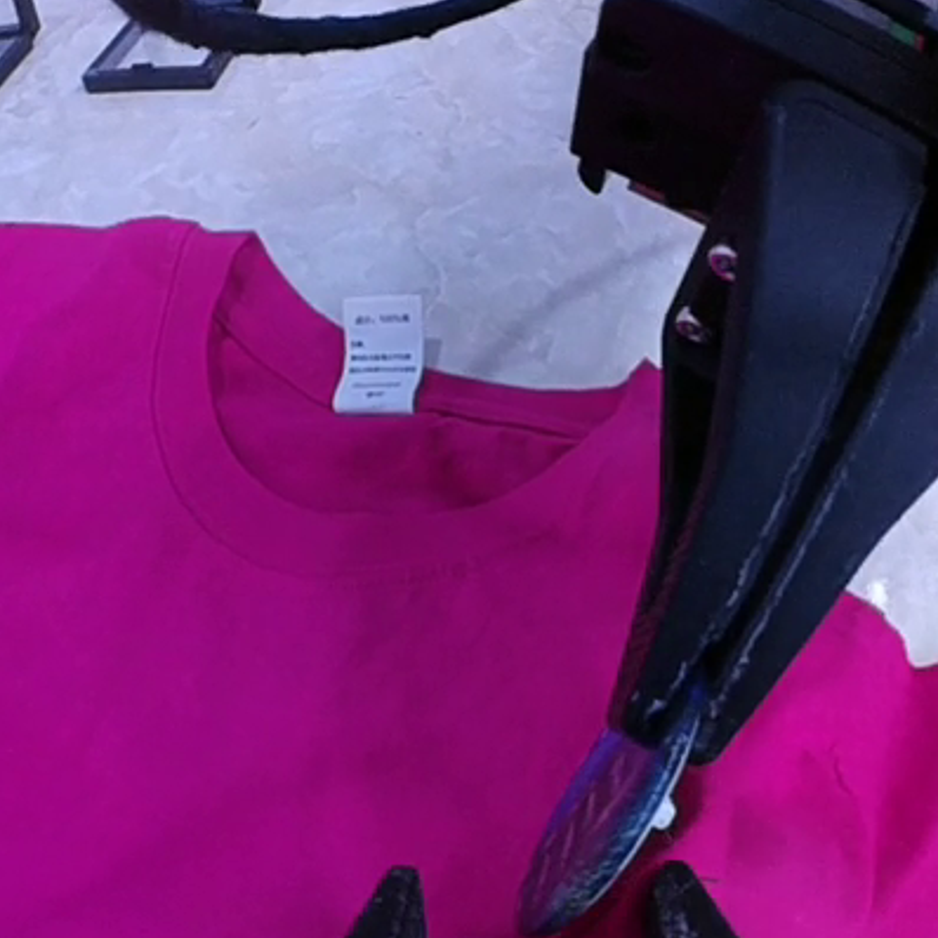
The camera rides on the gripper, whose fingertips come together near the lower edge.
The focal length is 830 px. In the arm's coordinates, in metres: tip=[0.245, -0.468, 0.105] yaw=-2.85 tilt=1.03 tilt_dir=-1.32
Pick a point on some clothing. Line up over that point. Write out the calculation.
Clothing: pixel (159, 649)
Where the gripper would land: (535, 896)
Offset right in the picture ≈ -0.090 m
Offset up in the picture ≈ 0.066 m
Picture right, in the arm's axes = (cos(yaw), sin(yaw)) = (cos(-2.85), sin(-2.85)) = (-0.958, -0.287)
Picture up, in the arm's axes = (-sin(yaw), cos(yaw)) = (0.287, -0.958)
Move = offset right × picture right + offset up × picture up = -0.090 × (-0.958, -0.287) + 0.066 × (0.287, -0.958) = (0.105, -0.037) m
New position = tip + move = (0.245, -0.468) + (0.105, -0.037) = (0.350, -0.505) m
Length of the move = √(0.105² + (-0.037)²) = 0.111 m
Lined up before the move (within 0.02 m)? 0.111 ≥ 0.02, so no
